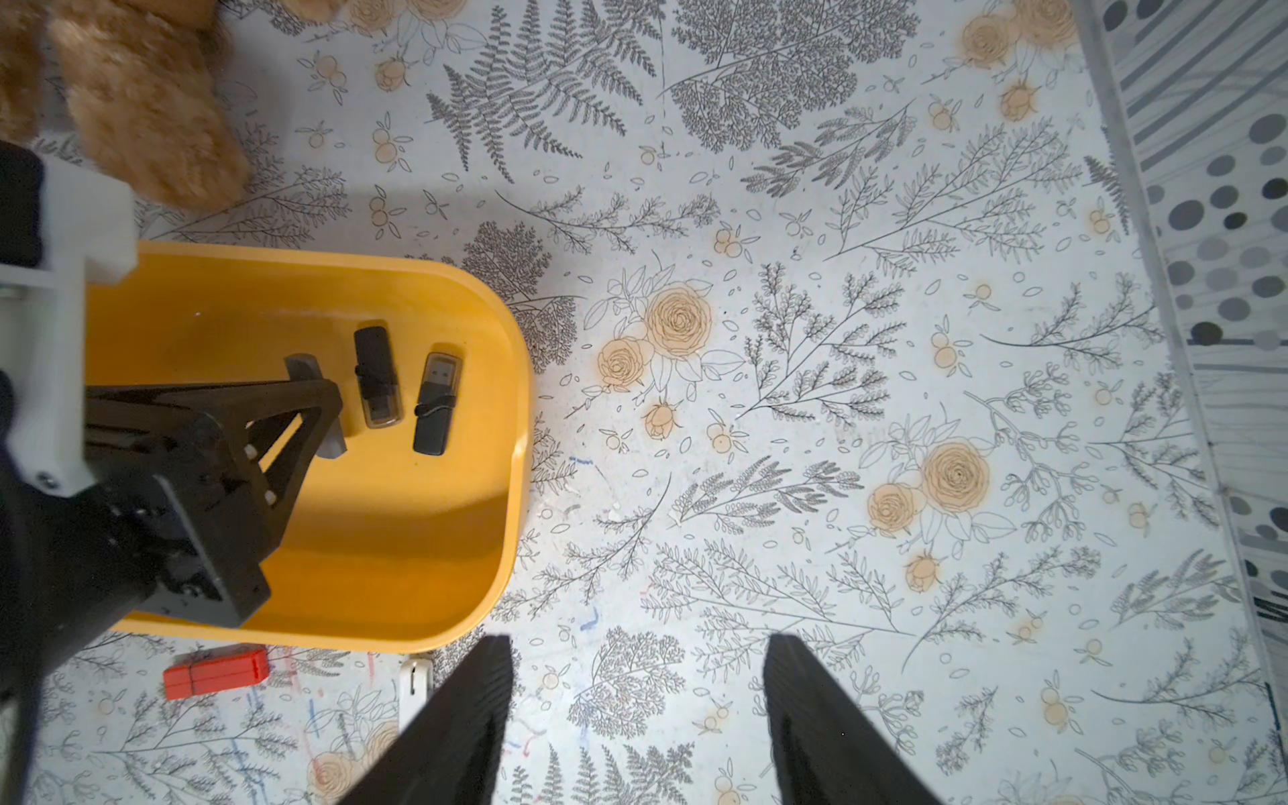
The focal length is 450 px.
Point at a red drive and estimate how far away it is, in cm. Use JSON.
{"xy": [212, 675], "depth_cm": 26.0}
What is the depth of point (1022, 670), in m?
0.262
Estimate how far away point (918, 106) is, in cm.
26.7
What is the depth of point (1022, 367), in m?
0.264
